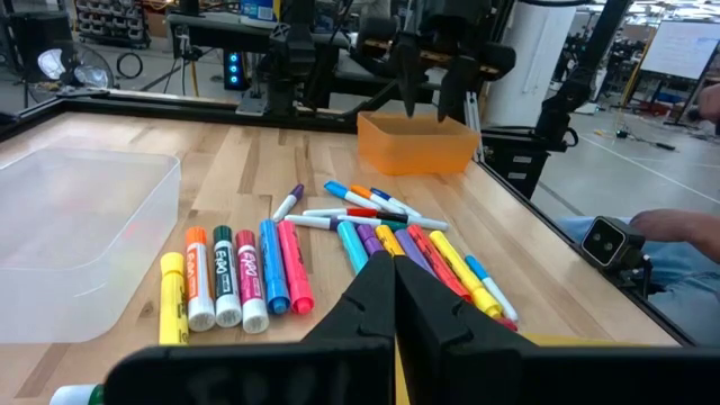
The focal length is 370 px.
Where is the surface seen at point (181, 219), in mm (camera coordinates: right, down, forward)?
(-200, 16, 399)

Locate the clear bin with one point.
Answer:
[68,241]

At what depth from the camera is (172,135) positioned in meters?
0.618

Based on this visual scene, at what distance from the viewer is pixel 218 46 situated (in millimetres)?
1016

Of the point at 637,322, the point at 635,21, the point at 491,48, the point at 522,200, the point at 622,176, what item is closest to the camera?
the point at 637,322

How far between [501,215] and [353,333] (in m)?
0.494

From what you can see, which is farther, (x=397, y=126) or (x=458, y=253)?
(x=397, y=126)

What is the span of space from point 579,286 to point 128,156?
1.629 ft

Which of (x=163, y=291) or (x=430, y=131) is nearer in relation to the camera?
(x=163, y=291)

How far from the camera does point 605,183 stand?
2.953m

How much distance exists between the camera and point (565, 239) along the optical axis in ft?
1.563

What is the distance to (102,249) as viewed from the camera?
340 millimetres

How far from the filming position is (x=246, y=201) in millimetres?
454

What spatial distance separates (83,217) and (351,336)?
42.5cm

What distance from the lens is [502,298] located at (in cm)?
32.7

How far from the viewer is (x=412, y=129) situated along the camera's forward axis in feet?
2.218

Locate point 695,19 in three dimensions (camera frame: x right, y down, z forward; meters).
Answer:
(3.287, -1.837, 3.575)

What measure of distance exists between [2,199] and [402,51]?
1.349 feet
